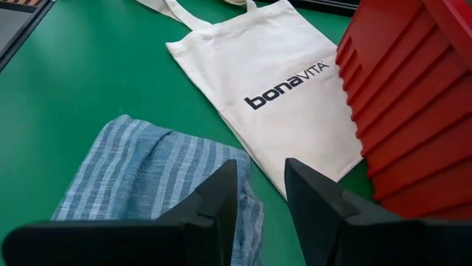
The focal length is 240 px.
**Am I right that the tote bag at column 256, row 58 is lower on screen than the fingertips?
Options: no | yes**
no

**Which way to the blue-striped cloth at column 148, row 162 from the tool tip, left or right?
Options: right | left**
left

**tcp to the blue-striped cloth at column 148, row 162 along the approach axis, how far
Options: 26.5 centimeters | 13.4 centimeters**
13.4 centimeters

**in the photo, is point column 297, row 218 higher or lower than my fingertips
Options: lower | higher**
lower

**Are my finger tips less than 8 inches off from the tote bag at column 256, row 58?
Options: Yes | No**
No

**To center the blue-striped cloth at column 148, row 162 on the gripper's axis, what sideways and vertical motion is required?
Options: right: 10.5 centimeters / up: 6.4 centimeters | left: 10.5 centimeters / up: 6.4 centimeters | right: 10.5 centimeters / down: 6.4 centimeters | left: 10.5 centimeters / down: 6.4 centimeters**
left: 10.5 centimeters / down: 6.4 centimeters

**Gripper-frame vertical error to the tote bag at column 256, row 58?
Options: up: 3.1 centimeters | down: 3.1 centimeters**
up: 3.1 centimeters

